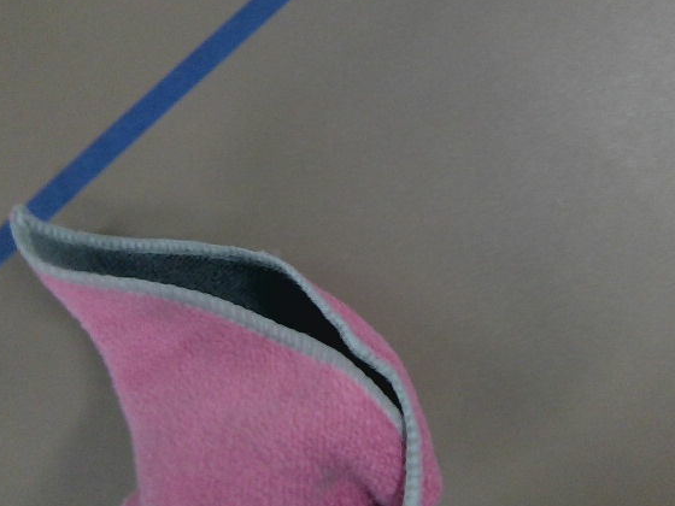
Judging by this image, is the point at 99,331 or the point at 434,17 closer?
the point at 99,331

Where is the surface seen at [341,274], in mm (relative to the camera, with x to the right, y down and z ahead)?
(2, 8, 208)

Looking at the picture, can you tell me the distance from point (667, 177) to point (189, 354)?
19.0cm

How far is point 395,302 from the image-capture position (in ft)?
0.687

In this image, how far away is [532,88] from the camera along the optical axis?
212 mm

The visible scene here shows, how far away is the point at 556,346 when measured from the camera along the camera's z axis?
0.213 m

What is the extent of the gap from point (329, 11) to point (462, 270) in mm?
110

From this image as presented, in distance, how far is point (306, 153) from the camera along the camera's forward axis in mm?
207

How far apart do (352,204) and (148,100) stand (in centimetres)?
8.3

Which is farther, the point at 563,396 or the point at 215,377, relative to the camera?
the point at 563,396

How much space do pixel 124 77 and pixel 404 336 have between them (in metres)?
0.140

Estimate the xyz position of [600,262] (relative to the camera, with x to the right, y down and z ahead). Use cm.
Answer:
(10.3, 0.4, 21.4)

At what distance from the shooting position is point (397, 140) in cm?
20.9

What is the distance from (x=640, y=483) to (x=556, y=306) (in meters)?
0.078

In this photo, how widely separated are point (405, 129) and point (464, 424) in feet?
0.375

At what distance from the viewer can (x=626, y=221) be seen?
0.702 ft

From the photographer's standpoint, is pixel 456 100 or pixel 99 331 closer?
pixel 99 331

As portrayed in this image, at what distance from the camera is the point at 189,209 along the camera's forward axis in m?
0.206

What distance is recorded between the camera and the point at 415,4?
20.9 cm

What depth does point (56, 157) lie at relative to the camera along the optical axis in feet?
0.668

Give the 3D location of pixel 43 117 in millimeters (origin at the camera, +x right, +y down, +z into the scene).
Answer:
(-105, -49, 203)
